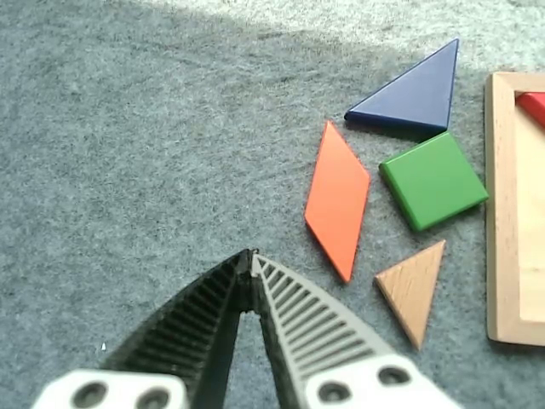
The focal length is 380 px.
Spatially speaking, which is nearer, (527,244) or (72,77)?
(527,244)

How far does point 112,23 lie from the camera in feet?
0.695

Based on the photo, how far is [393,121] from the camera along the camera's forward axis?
0.180m

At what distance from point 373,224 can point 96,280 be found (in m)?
0.134

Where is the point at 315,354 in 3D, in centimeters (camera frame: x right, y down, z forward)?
(0.9, 3.2, 8.4)

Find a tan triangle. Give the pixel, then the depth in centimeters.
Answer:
(412, 288), 16.4 centimeters

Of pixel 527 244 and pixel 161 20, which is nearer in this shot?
pixel 527 244

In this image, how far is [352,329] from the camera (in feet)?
0.295

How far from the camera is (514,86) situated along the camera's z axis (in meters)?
0.178

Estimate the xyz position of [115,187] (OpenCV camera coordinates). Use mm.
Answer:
(-79, -9, 193)

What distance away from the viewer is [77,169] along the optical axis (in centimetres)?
19.7

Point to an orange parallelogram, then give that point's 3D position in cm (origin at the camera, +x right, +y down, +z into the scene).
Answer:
(337, 197), at (2.9, -0.3, 17.3)

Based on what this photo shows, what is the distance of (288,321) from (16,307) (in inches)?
6.16

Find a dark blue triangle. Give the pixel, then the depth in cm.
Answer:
(412, 90), 18.1 cm

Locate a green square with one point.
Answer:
(433, 181)

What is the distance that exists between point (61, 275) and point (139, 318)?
4.4cm

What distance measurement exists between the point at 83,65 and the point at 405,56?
170 mm

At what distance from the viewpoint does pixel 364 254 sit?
177 mm

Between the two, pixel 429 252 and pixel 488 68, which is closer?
pixel 429 252

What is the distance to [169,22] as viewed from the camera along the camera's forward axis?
0.209 meters

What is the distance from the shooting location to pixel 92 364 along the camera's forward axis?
0.177m
